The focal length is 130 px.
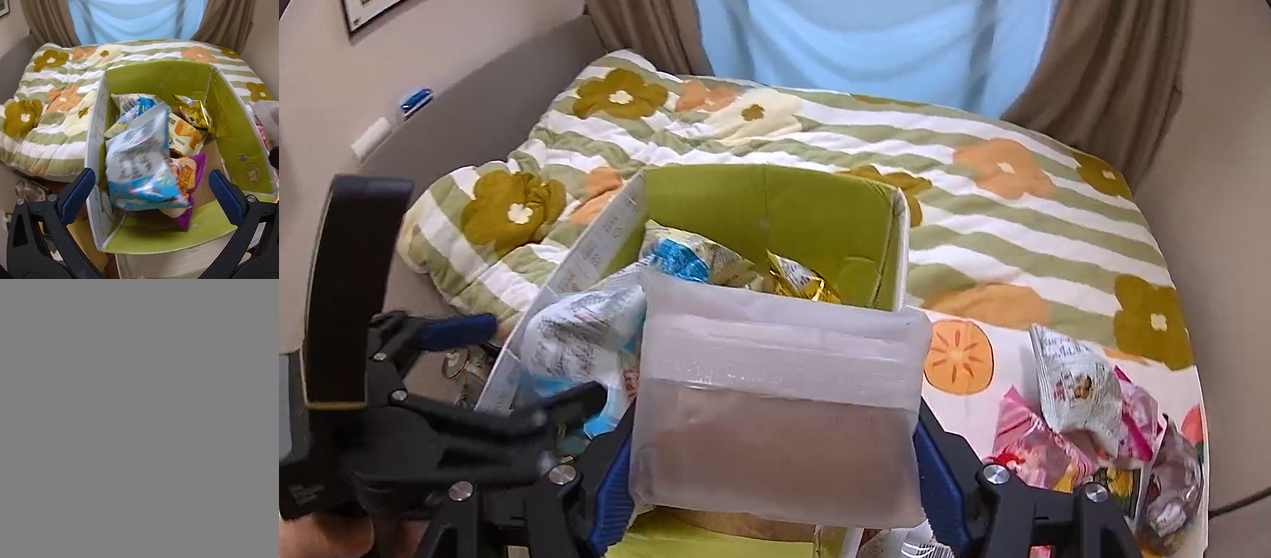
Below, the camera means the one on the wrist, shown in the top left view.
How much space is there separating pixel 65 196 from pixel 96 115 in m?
0.14

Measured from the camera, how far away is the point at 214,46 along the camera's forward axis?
2.890 feet

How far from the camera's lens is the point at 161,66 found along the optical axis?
25.7cm

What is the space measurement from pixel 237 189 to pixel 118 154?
4.80 inches

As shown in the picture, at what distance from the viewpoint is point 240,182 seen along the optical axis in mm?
199

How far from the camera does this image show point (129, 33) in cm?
105.7

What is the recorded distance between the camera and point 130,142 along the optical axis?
151 millimetres

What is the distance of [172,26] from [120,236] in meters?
1.56

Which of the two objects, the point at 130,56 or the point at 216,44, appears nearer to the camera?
the point at 130,56

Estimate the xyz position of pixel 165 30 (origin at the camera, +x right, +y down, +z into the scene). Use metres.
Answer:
(0.237, -1.114, 1.018)

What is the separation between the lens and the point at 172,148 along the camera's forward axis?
23.1 cm

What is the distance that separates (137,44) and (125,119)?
3.142ft

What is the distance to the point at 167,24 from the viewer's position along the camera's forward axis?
37.91 inches

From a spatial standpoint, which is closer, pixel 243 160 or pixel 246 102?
pixel 243 160

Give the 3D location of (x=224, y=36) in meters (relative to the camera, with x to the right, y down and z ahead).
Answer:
(0.847, -1.050, 0.851)

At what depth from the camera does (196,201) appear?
0.22 m

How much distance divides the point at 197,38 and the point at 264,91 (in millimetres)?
819

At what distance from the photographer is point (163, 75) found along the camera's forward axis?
0.27 metres

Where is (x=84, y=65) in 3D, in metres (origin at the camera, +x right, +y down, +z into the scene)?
(-0.399, -0.508, 0.784)

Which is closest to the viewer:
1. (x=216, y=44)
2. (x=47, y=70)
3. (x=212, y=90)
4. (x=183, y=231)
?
(x=183, y=231)

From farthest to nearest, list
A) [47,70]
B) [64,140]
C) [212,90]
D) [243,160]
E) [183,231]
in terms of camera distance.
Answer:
[47,70], [64,140], [212,90], [243,160], [183,231]

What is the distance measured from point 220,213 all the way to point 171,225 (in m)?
0.08

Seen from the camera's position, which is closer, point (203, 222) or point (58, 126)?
point (203, 222)
